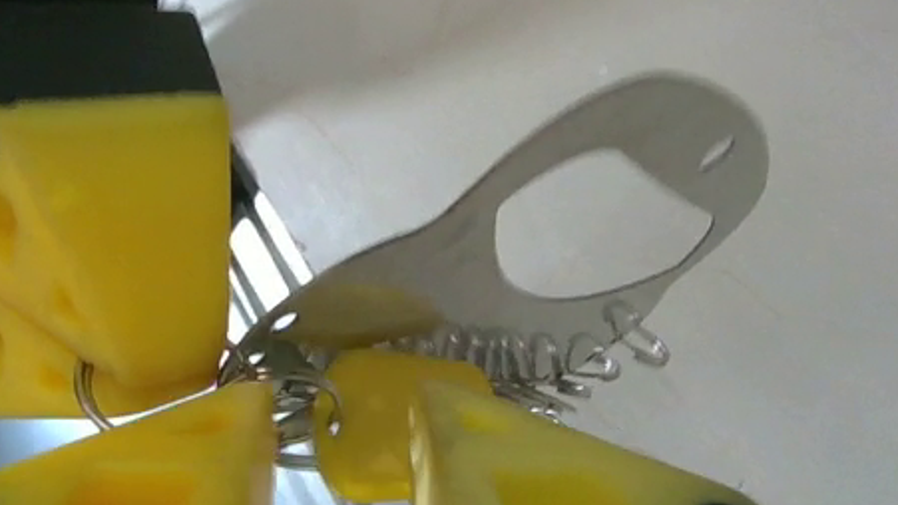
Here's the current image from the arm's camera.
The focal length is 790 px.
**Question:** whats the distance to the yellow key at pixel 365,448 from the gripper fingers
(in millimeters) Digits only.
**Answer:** 9

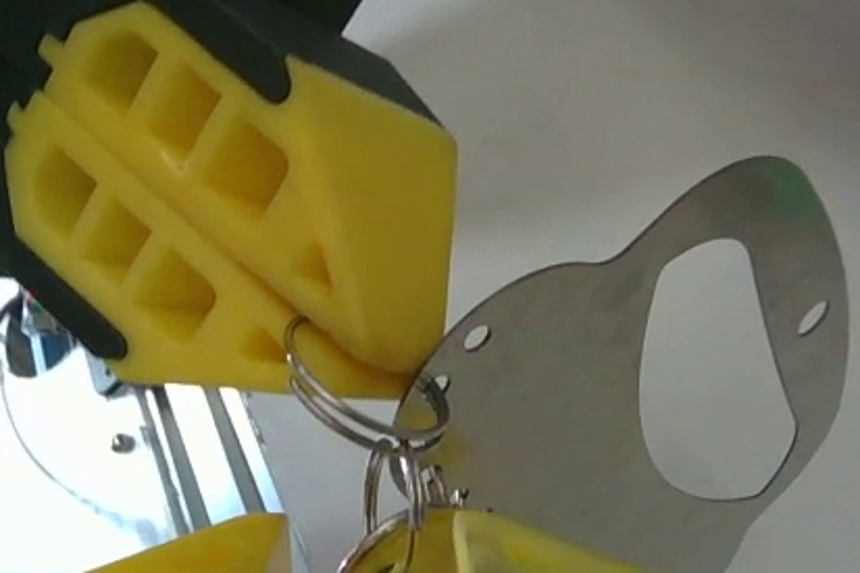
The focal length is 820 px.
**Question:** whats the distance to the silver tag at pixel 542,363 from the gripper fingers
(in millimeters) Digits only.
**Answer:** 41

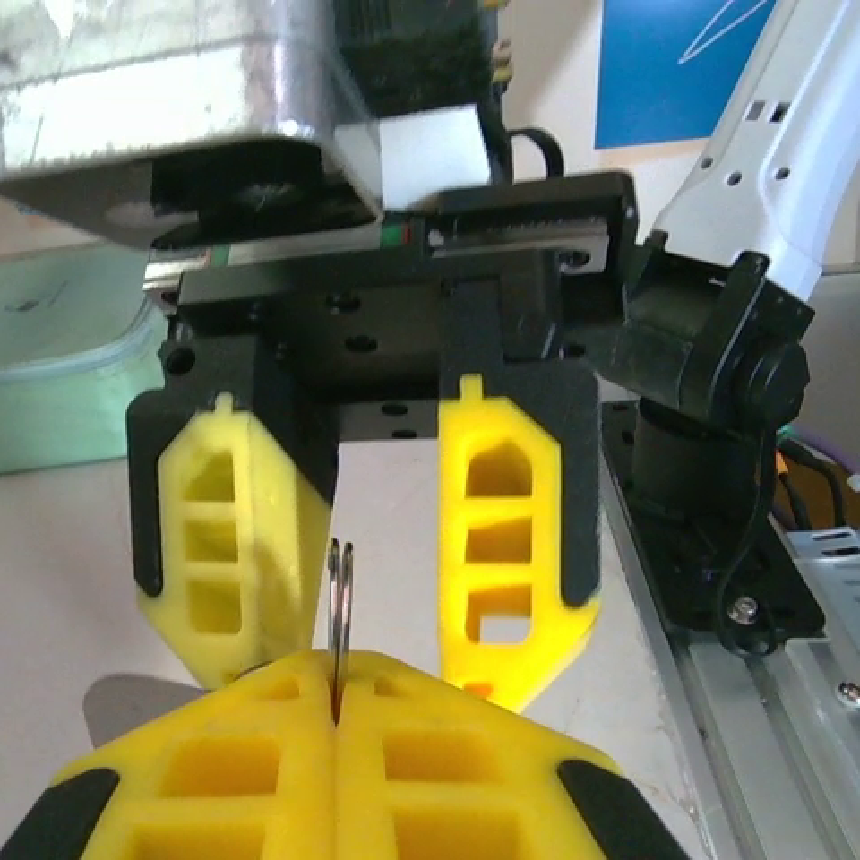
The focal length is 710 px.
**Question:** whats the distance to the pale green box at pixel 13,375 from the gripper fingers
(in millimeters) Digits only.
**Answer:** 449

